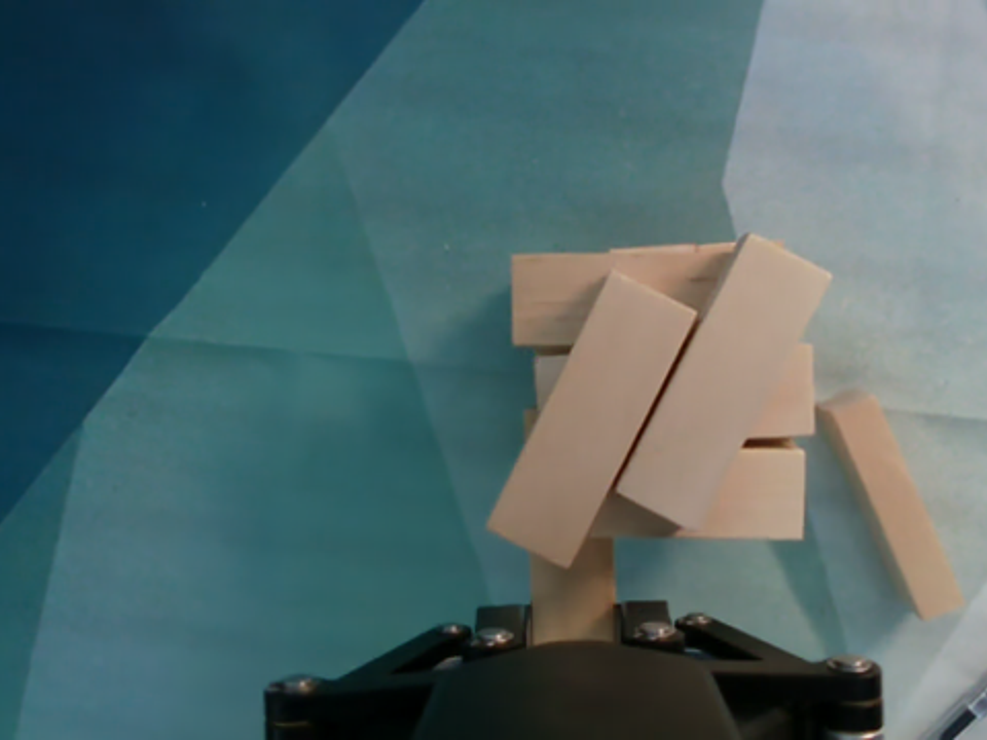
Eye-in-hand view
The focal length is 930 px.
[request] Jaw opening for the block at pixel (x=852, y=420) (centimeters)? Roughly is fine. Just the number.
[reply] 2
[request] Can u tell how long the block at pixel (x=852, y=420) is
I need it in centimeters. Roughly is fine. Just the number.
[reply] 8
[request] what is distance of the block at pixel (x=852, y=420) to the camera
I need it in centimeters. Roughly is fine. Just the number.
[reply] 30
